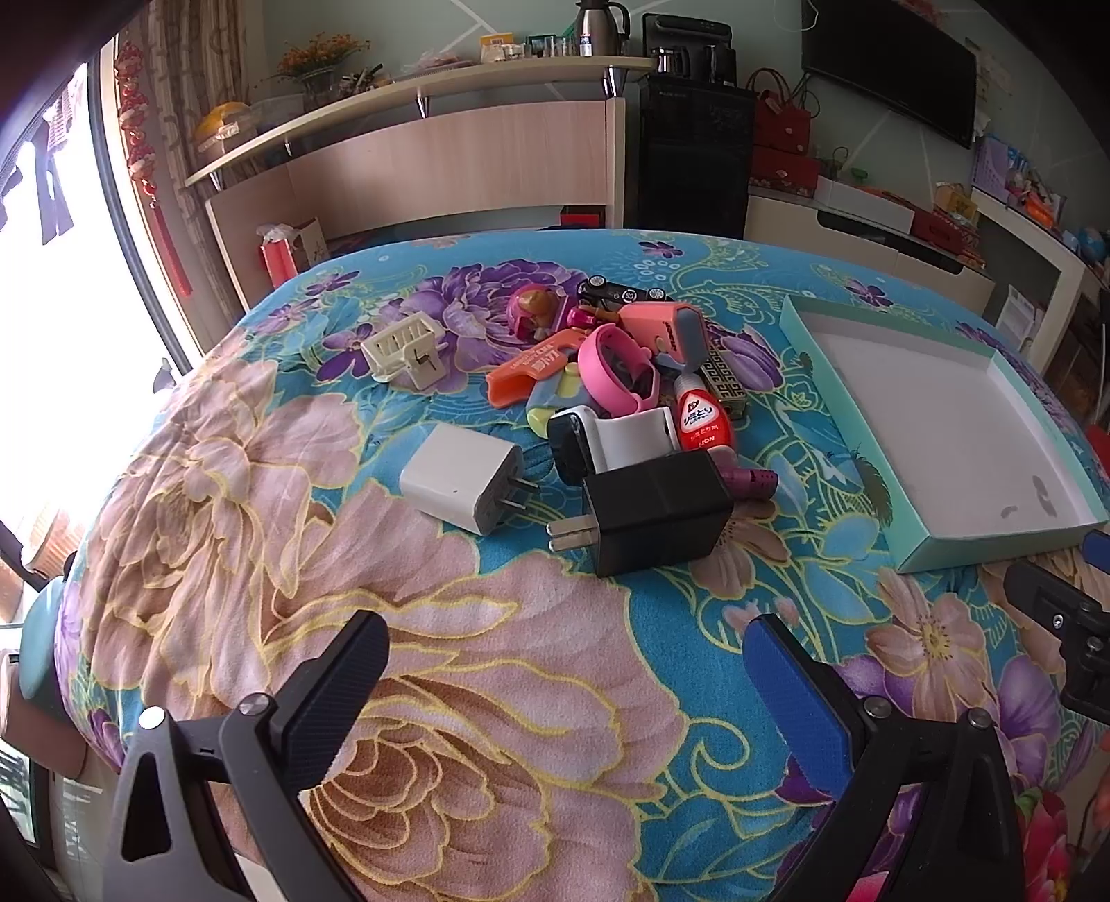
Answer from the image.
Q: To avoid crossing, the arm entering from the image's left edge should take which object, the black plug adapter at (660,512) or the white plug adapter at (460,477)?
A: the white plug adapter
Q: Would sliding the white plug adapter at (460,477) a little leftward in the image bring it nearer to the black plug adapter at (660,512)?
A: no
